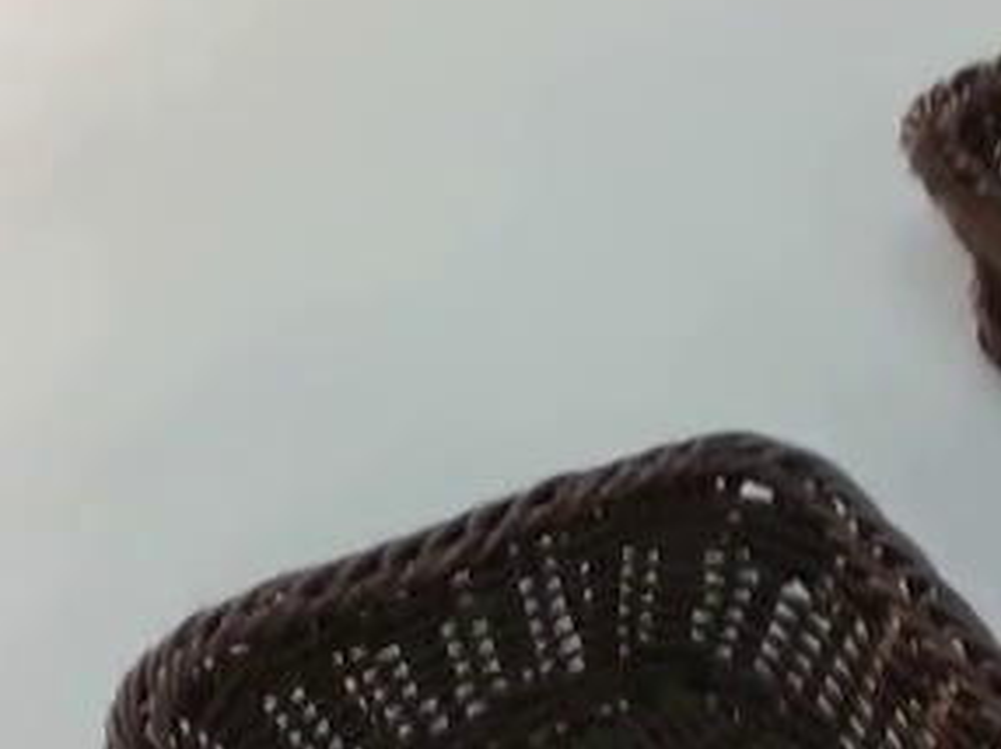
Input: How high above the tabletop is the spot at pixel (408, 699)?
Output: Its height is 1.2 inches.
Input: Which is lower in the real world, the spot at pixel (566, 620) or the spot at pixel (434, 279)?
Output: The spot at pixel (434, 279) is lower.
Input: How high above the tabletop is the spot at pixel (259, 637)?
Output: It's 2.4 inches up.
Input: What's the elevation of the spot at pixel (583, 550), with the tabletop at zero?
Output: Its height is 2.0 inches.
